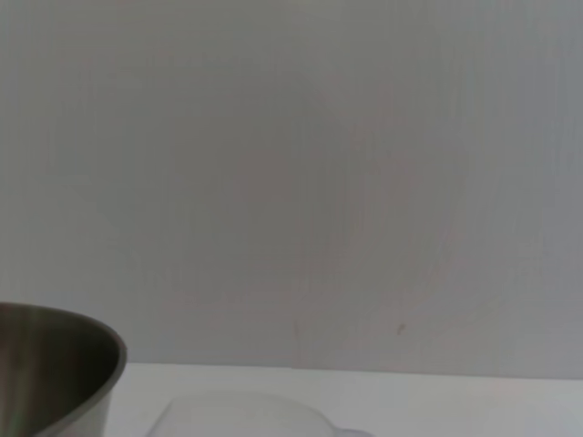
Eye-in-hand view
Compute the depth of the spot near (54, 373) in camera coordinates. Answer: around 23.1 centimeters
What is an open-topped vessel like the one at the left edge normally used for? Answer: Holding food or drink
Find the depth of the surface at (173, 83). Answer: around 38.4 centimeters
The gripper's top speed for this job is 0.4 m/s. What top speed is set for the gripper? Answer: The gripper's top speed is set to 0.4 m/s.
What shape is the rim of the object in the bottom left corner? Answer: Round
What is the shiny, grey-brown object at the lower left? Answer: A metal cup or bowl
